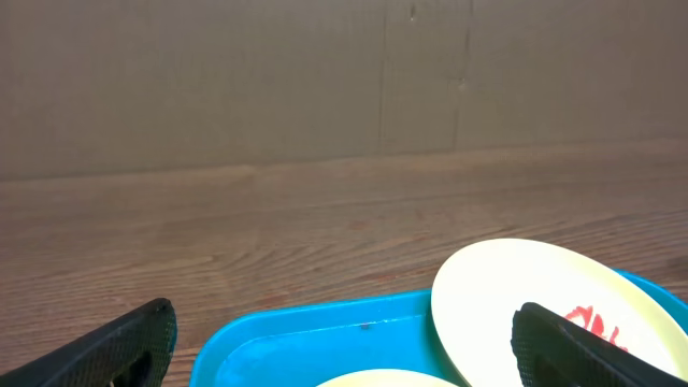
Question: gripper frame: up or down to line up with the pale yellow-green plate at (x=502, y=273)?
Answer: Down

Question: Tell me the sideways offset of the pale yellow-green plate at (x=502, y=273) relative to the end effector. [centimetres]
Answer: Right by 14.7 cm

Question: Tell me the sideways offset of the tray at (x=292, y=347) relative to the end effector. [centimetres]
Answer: Left by 4.2 cm

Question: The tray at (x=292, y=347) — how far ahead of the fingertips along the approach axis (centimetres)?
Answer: 12.7 cm

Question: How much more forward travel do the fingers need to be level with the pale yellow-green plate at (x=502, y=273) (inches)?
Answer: 7.4 in

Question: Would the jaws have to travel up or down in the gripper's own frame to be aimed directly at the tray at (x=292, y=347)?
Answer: Down

